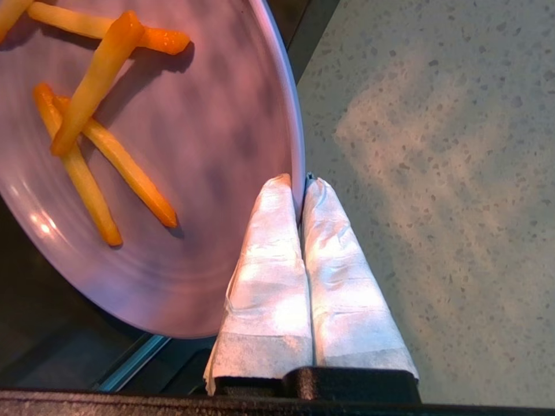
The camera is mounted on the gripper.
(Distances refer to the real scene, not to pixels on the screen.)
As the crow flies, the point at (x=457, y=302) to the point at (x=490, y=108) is 109mm.
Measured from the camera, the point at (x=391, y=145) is 200mm away.
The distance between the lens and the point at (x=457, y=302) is 218mm.
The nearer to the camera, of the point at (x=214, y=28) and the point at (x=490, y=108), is the point at (x=214, y=28).
